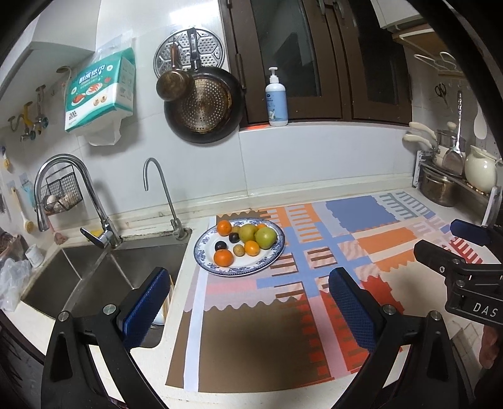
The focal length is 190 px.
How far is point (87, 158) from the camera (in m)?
0.500
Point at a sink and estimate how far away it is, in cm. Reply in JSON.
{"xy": [104, 277], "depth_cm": 42.7}
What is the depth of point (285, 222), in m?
0.530
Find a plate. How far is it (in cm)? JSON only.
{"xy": [206, 249], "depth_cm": 45.9}
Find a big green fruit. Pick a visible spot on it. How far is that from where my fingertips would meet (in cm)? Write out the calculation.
Where the fingertips would meet: at (248, 264), depth ≈ 13.1 cm
Big green fruit: at (266, 238), depth ≈ 41.8 cm
Ahead = object depth - fingertip depth = 41.8 - 13.1 = 28.7 cm
Right of the fingertips ≈ 3.7 cm
Down from the fingertips ≈ 1.8 cm
Total distance = sqrt(ahead^2 + right^2 + down^2) = sqrt(28.7^2 + 3.7^2 + 1.8^2) = 29.0 cm
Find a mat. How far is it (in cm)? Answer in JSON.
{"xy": [251, 340], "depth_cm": 25.1}
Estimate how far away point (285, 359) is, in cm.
21.5
